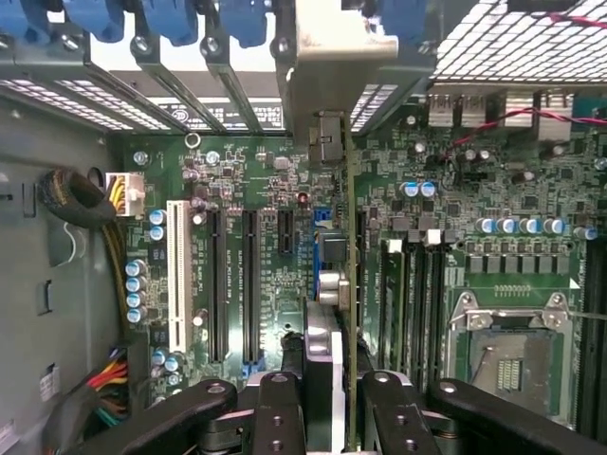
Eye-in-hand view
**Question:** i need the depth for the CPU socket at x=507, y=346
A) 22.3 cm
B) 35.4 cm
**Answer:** A)

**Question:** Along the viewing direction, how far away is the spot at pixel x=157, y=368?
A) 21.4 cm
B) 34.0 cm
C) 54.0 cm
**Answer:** A)

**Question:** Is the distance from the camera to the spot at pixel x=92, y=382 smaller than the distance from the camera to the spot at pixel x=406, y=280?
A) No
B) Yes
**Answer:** B)

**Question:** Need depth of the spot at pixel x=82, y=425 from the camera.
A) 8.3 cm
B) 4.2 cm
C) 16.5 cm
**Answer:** C)

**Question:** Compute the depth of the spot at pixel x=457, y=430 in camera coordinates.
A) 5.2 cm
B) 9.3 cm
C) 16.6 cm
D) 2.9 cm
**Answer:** B)

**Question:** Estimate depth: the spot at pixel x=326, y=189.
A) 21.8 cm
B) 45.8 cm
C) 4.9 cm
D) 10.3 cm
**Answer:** A)

